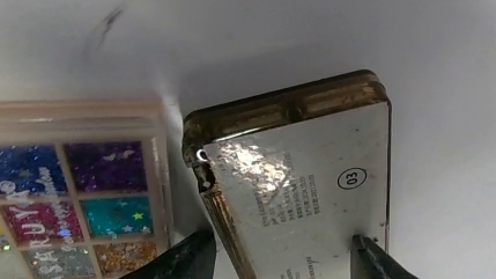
> If the box drawn around the multicolour palette at pixel (36, 205) is expanded until it covers the brown-gold palette at pixel (302, 200) too, which vertical edge of the box stays where it was, the left or right one?
Left
> In a 1x2 grid whose cells are indexed by decreasing x, which cell contains the multicolour palette at pixel (36, 205), column 1 or column 0?
Column 1
